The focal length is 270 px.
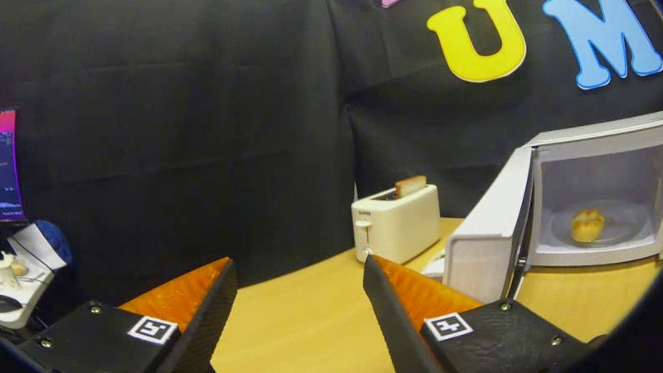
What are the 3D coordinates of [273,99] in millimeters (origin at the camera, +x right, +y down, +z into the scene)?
(-187, -327, 831)

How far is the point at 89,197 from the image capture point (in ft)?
1.757

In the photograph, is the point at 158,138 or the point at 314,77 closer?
the point at 158,138

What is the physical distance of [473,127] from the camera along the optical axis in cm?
66.7

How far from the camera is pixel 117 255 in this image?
582 mm

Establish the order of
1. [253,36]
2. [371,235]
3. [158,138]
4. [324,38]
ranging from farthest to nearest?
[324,38]
[253,36]
[158,138]
[371,235]

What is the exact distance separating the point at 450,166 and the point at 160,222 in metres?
0.853

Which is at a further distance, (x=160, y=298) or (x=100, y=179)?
(x=100, y=179)

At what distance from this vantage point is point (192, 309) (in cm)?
9.0

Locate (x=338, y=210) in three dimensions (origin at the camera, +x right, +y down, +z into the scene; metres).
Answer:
(0.024, 0.096, 0.958)

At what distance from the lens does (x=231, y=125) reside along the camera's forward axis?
2.497ft

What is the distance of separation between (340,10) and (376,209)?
3.353 feet

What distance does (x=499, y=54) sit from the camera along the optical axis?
1.762 ft

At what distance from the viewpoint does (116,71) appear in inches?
21.65

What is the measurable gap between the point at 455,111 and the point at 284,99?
548mm

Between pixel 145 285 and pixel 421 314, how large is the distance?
837 millimetres

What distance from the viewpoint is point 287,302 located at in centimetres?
44.8

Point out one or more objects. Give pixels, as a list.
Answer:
- microwave [601,193]
